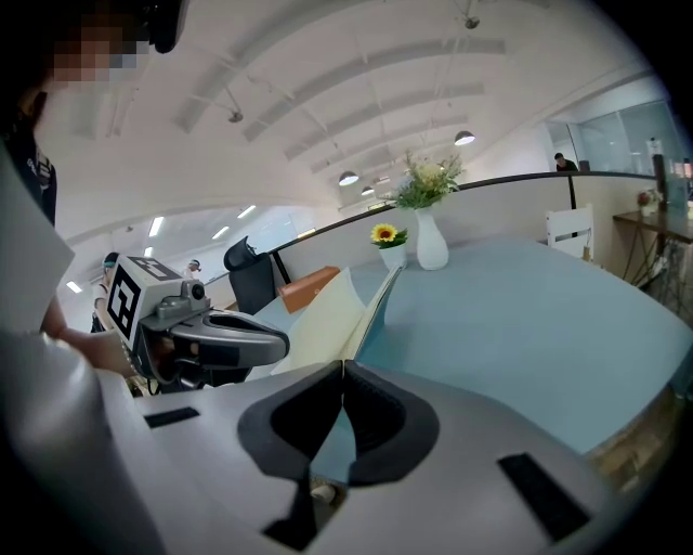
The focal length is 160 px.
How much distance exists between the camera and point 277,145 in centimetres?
301.3

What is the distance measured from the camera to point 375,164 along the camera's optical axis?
4.77 metres

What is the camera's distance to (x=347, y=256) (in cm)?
85.2

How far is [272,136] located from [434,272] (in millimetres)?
4227

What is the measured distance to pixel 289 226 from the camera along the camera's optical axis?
5.13 m

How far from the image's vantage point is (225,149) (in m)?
2.20

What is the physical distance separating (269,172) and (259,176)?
1.221 ft

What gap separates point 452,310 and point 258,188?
408.9cm

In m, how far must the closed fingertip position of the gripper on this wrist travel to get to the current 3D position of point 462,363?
0.19

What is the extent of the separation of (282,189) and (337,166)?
1.92 meters

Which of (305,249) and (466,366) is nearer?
(466,366)

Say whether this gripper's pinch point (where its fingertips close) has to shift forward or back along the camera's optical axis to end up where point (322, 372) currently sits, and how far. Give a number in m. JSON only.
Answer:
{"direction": "back", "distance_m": 0.018}

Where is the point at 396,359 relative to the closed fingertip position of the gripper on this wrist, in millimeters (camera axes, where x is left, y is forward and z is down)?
(-84, 125, 67)

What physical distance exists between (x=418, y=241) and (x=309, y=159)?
488.2cm

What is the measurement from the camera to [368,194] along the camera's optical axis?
17.780ft

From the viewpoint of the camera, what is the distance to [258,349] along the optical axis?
12.4cm

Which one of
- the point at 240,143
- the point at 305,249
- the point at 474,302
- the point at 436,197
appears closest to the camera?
the point at 474,302

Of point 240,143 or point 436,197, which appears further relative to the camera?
point 240,143

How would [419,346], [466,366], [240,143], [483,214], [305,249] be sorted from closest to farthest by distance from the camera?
[466,366] < [419,346] < [483,214] < [305,249] < [240,143]

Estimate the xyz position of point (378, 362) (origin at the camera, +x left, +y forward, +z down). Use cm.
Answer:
(-5.0, 23.7, 12.8)

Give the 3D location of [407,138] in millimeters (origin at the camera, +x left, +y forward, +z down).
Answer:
(-1775, 3693, -4150)

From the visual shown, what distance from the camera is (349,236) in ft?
2.67

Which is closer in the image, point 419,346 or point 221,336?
point 221,336

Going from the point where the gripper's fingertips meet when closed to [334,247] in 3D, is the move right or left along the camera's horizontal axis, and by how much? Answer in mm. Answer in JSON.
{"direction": "left", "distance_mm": 60}

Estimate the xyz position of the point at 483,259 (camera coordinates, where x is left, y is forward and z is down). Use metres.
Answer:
(-0.433, 0.426, -0.067)

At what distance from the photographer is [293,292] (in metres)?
0.55

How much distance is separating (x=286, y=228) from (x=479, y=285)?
563.5 centimetres
